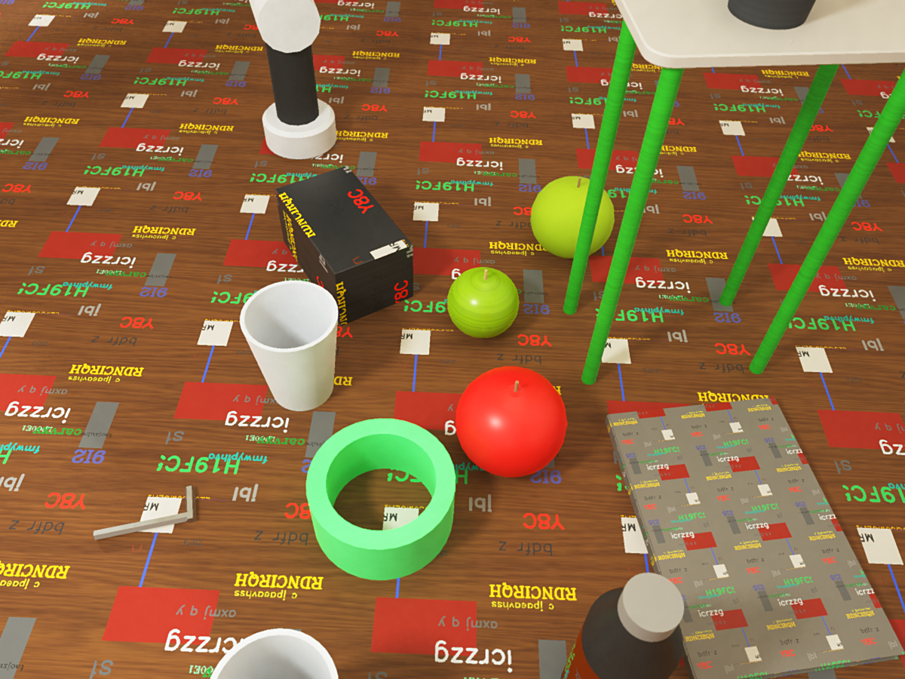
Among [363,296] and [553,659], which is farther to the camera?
[363,296]

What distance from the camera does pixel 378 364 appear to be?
657mm

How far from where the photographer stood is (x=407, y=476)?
58.7 centimetres

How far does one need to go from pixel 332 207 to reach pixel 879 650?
536 millimetres

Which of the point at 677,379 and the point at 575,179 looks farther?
the point at 575,179

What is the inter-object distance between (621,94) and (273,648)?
0.414m

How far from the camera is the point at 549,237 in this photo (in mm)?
712

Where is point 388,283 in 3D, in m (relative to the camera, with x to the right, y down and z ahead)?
(-0.056, -0.050, 0.678)

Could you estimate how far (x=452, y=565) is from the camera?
542 mm

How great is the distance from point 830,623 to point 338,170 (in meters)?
0.542

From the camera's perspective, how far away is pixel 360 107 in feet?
2.975

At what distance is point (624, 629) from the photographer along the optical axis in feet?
1.272

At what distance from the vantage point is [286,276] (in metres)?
0.722

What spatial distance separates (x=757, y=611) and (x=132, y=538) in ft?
1.430

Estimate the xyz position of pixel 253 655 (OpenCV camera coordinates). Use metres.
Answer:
(-0.106, 0.167, 0.408)

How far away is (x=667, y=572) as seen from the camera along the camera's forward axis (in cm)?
53.3

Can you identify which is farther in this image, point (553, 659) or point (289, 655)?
point (553, 659)
